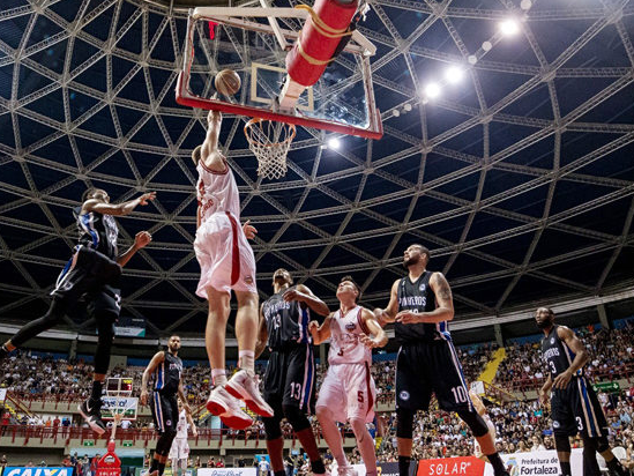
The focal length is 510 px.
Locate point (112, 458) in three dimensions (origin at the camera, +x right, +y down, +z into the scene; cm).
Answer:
(-840, 904, 2006)

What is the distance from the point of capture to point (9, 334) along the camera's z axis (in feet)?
112

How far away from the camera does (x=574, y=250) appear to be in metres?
29.1

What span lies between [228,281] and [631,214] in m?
26.7

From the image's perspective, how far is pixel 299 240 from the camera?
2893 centimetres

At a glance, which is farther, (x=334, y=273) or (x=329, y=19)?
(x=334, y=273)

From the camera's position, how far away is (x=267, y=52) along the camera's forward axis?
8358mm

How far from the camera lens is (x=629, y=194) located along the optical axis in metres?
24.7

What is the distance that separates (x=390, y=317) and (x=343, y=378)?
97 centimetres

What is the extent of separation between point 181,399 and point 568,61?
54.4ft

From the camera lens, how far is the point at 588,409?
7.50 metres

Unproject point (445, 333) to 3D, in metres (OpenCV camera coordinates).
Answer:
(1.29, 0.97, 5.37)

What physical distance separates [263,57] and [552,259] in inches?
1023

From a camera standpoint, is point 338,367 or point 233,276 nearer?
point 233,276

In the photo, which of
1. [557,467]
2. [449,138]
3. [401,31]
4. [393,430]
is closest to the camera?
[557,467]

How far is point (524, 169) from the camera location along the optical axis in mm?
23222

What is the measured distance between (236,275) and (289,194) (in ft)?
70.1

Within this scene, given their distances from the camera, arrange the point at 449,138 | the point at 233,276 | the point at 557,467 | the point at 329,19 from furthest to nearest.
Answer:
the point at 449,138
the point at 557,467
the point at 329,19
the point at 233,276

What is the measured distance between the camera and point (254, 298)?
14.1 feet

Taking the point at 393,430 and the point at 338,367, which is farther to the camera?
the point at 393,430

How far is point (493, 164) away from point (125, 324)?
85.4 feet

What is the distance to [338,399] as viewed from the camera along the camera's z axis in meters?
5.56

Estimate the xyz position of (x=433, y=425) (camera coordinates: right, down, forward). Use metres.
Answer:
(6.04, 9.87, 27.51)
